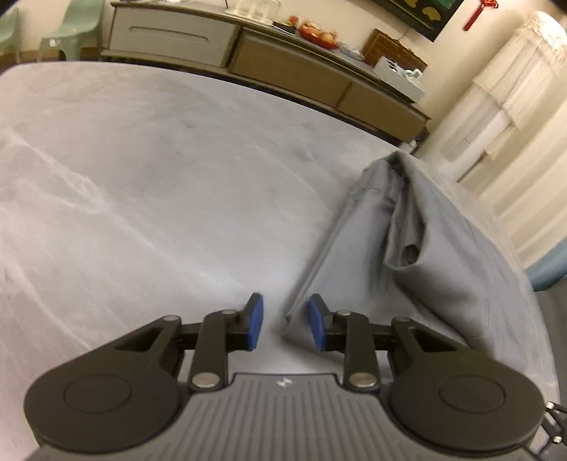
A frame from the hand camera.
Tell me how far into the scene the long sideboard near (284, 71) sits, measured from the camera. Give it in centimeters.
Approx. 106.3 centimeters
The point at (343, 25) and the point at (418, 405): which of them is farther from the lens?
The point at (343, 25)
From where the camera sits, does the point at (308, 53) lie nearer than the point at (215, 235)?
Nope
Depth of the point at (70, 238) from the viewer in centimeters?
Approx. 12.6 centimeters
